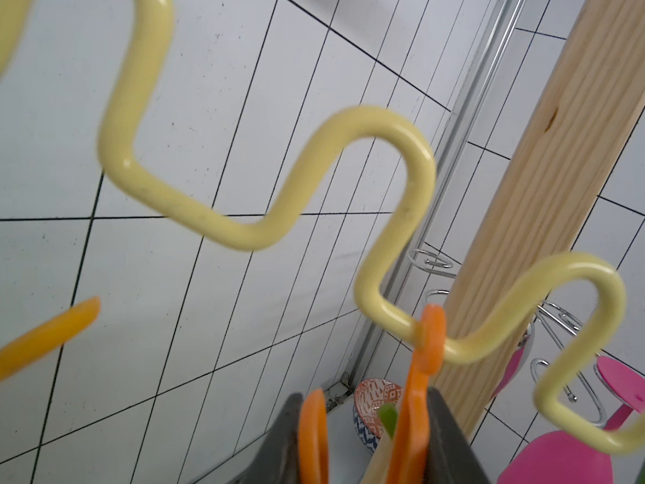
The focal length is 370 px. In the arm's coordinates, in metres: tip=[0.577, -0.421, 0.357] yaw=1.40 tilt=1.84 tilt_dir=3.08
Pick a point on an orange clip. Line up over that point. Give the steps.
Orange clip: pixel (411, 430)
Spot straight below the gripper: (354, 404)
Error right in the image ≈ 0.009 m
Error up in the image ≈ -0.016 m
Image right, in the arm's axes = (cos(yaw), sin(yaw)) = (cos(1.40), sin(1.40)) = (0.170, 0.985)
Image up, in the arm's axes = (-sin(yaw), cos(yaw)) = (-0.985, 0.170)
Move = error right × image right + error up × image up = 0.009 × (0.170, 0.985) + (-0.016) × (-0.985, 0.170) = (0.017, 0.006) m
Target = tip + move = (0.577, -0.421) + (0.017, 0.006) = (0.594, -0.415) m
Distance to move = √(0.017² + 0.006²) = 0.018 m
Lined up before the move (within 0.02 m)? 0.018 < 0.02, so yes
